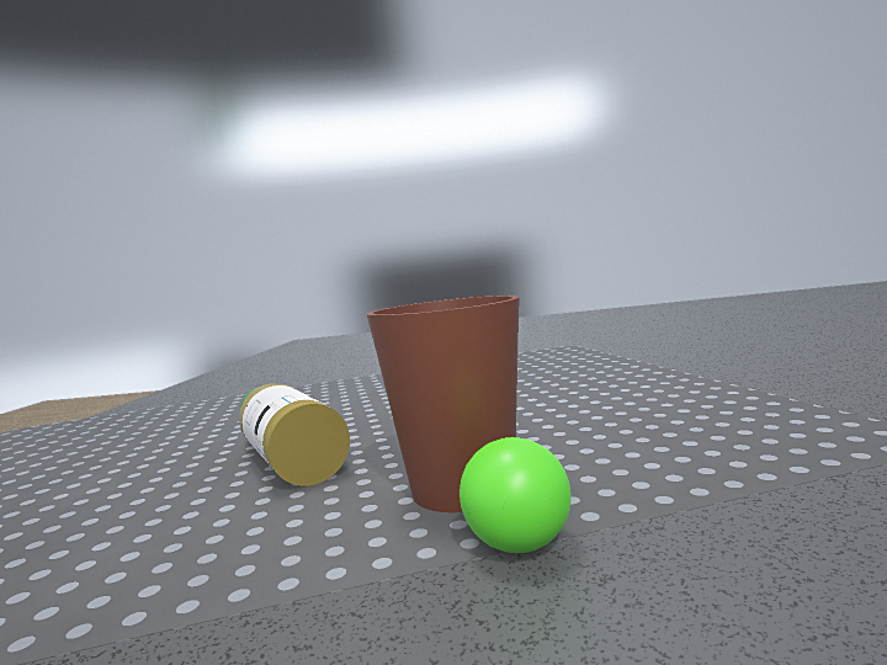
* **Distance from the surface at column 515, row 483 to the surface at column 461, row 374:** 0.057m
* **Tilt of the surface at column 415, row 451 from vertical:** 7°
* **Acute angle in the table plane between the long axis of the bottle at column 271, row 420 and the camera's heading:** 29°
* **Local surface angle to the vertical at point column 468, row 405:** 7°
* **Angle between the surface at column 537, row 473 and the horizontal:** 51°
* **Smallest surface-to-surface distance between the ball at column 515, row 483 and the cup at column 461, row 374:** 0.014m
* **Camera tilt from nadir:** 83°
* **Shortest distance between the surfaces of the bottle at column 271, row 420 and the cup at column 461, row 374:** 0.044m
